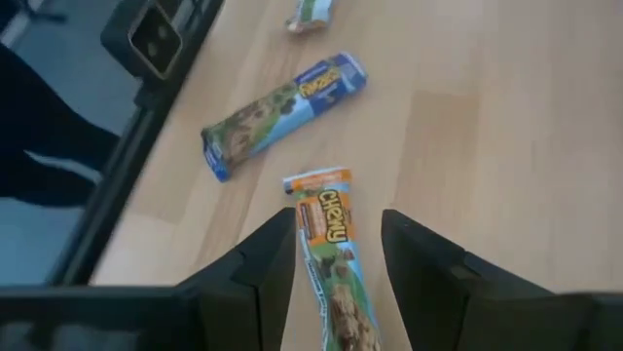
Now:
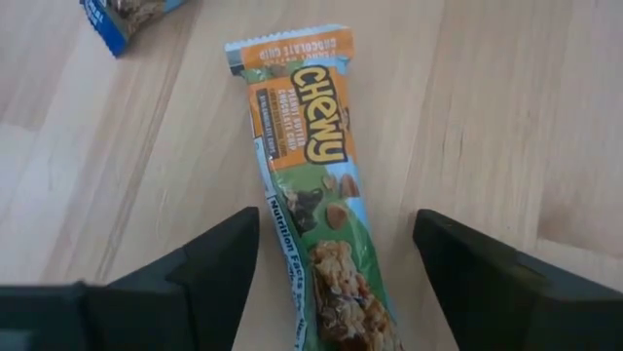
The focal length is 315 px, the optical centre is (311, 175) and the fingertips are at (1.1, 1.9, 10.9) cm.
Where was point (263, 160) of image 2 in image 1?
[304, 241]
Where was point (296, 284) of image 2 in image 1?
[322, 311]
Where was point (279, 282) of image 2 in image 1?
[313, 308]
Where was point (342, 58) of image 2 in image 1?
[346, 183]
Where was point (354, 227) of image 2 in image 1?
[352, 277]
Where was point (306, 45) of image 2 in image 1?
[325, 177]
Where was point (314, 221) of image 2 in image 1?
[331, 273]
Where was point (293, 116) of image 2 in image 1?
[319, 217]
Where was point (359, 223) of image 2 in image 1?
[354, 275]
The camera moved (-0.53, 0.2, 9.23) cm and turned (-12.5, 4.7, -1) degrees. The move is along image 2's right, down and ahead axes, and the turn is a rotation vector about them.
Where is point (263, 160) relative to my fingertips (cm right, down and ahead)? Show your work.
Match in image 1: (304, 241)
Lens distortion: small
Corrected for the turn = (304, 241) rotated by (12.5, -4.7, 1) degrees = (278, 171)
Parallax in x = 278 - 263 = 15 px
Pixels from centre = 278 - 311 = -33 px
Depth = (focal length * move right - pixels from centre * move ahead) / parallax = (315 * (-0.53) - (-33) * 9.23) / 15 = (-166.95 - (-304.59)) / 15 = 137.64 / 15 = 9.2 cm
Right of the camera = (x - centre x) * depth / focal length = (263 - 311) * 9.2 / 315 = -1.4 cm
Down from the camera = (y - centre y) * depth / focal length = (160 - 175) * 9.2 / 315 = -0.4 cm
Offset = (right, down, depth) - fingertips = (-1.4, -0.4, 9.2) - (1.1, 1.9, 10.9) = (-2.5, -2.3, -1.7) cm
Is that point where the fingertips would close? no
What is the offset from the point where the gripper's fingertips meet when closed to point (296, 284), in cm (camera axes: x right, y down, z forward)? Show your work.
Match in image 1: (322, 311)
Lens distortion: small
Corrected for the turn = (322, 311) rotated by (12.5, -4.7, 1) degrees = (295, 235)
Parallax in y = 235 - 284 = -49 px
Pixels from centre = 235 - 175 = 60 px
Depth = (focal length * move down - pixels from centre * move ahead) / parallax = (315 * 0.2 - 60 * 9.23) / (-49) = (63 - 553.8) / (-49) = -490.8 / (-49) = 10.0 cm
Right of the camera = (x - centre x) * depth / focal length = (296 - 311) * 10.0 / 315 = -0.5 cm
Down from the camera = (y - centre y) * depth / focal length = (284 - 175) * 10.0 / 315 = 3.5 cm
Offset = (right, down, depth) - fingertips = (-0.5, 3.5, 10.0) - (1.1, 1.9, 10.9) = (-1.6, 1.6, -0.9) cm
Is that point where the fingertips would close? maybe
